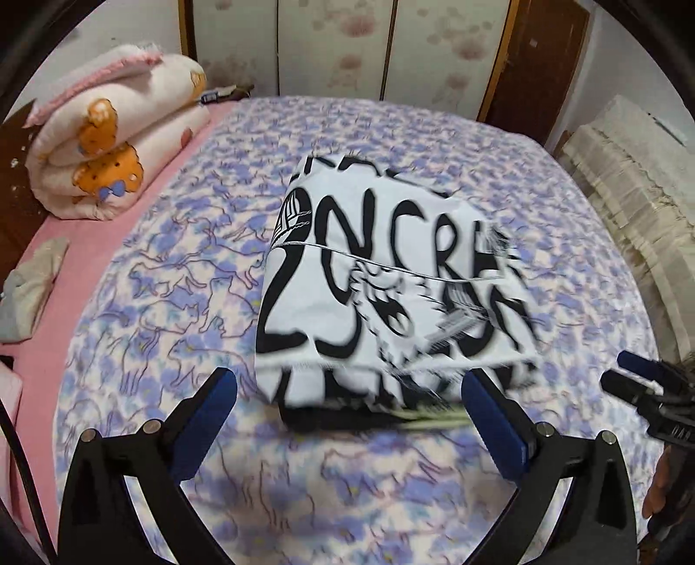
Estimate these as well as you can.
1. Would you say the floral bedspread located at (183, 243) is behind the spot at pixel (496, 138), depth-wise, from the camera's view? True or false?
false
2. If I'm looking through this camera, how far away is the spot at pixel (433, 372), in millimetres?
roughly 238 mm
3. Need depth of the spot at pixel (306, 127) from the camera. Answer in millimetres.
roughly 787 mm
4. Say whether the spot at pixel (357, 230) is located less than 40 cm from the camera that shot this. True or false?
true
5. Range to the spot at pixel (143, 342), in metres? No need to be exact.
roughly 0.35 m
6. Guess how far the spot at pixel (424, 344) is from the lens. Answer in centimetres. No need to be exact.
roughly 26 cm
